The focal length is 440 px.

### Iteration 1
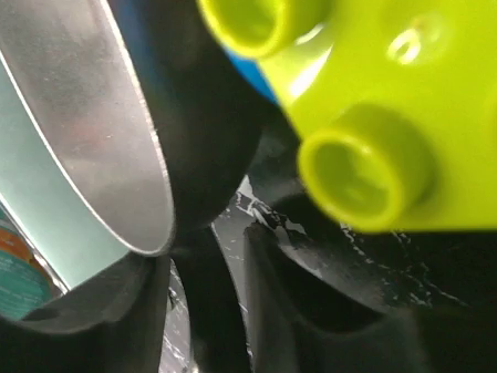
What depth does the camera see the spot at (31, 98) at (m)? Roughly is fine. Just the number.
0.12

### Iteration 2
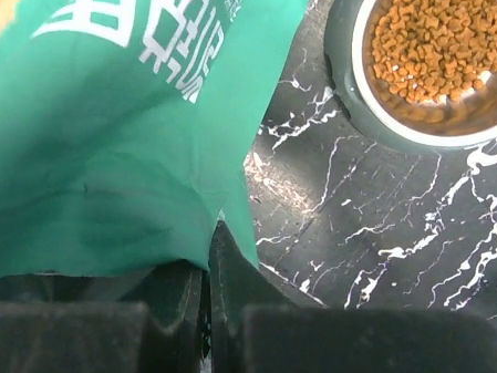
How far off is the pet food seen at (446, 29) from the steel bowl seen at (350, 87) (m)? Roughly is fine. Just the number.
0.08
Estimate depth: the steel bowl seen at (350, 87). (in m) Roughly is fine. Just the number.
0.31
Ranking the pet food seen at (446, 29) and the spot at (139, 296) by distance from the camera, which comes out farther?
pet food seen at (446, 29)
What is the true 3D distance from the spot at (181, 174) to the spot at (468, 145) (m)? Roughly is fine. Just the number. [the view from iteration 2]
0.26
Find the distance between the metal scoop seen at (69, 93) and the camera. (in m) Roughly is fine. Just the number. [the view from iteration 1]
0.12
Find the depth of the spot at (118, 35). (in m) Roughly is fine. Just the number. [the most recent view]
0.08
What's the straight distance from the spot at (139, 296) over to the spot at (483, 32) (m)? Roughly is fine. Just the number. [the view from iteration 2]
0.32
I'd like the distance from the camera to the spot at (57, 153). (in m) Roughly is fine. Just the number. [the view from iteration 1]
0.12
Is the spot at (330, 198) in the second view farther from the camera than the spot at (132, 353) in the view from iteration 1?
Yes
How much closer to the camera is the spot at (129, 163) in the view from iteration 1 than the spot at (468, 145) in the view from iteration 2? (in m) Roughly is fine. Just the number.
0.20
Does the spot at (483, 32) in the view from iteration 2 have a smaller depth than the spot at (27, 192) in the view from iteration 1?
No
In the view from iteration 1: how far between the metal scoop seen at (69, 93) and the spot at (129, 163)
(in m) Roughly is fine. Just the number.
0.03
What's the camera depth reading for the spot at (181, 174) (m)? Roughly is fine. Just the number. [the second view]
0.11
